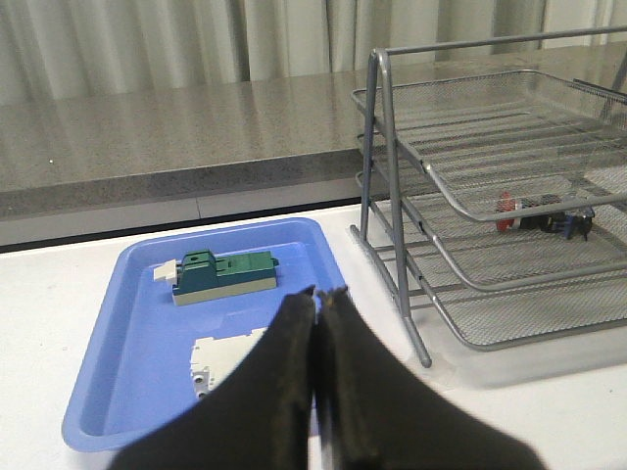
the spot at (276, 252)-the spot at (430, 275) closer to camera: spot at (430, 275)
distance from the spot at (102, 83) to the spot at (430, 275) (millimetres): 966
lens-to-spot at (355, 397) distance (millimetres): 73
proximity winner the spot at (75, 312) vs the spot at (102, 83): spot at (75, 312)
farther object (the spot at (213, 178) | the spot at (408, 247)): spot at (213, 178)
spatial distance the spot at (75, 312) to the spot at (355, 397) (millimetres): 570
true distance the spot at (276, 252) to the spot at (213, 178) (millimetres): 152
